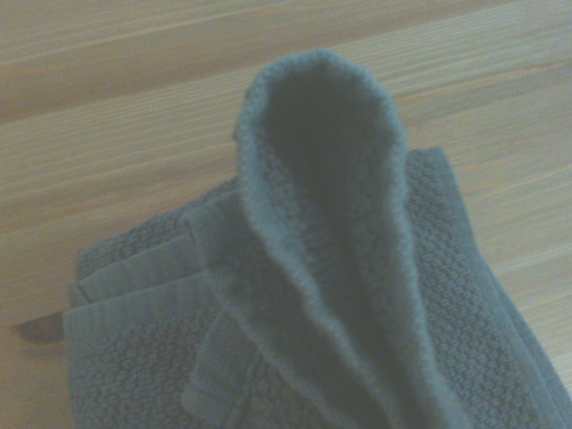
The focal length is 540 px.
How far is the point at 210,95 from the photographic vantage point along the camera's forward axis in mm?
274

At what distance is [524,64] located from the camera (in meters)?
0.293

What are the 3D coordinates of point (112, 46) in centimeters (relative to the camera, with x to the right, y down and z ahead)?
(-8.8, -8.6, 27.8)

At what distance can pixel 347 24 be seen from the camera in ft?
0.959

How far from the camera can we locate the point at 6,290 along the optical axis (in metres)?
0.243

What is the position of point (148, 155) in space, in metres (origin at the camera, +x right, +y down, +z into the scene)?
(-0.066, -0.028, 0.263)

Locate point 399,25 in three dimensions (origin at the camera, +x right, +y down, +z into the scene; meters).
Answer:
(0.061, -0.102, 0.294)

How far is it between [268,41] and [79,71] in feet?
0.316

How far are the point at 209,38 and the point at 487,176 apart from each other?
0.158 metres

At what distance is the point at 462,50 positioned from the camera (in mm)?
292

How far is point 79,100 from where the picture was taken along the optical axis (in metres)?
0.268

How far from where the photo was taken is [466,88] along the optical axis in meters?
0.286

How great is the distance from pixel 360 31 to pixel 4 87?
182 millimetres

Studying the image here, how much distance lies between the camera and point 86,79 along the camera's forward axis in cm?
27.2

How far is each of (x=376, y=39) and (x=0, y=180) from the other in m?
0.200

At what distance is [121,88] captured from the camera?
27.2 cm

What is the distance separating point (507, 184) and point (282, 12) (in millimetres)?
147

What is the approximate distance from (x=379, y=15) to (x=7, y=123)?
0.648 ft
